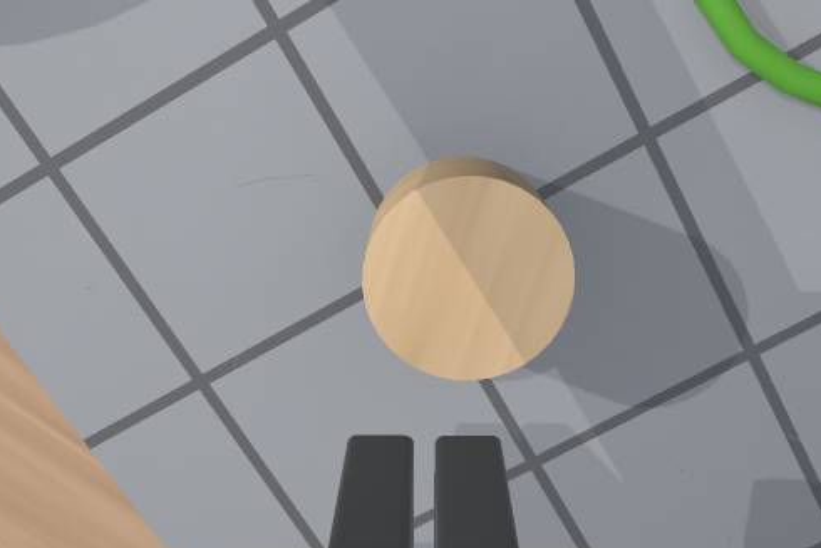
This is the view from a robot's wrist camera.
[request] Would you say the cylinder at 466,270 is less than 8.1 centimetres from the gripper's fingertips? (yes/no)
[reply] yes
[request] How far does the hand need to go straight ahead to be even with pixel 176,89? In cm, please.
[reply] 5.1 centimetres
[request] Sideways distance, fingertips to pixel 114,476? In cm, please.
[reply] 7.3 centimetres left
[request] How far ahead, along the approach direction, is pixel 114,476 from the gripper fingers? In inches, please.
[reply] 1.9 inches
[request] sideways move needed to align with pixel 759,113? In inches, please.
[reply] 2.8 inches right
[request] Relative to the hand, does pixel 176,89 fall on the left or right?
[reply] left
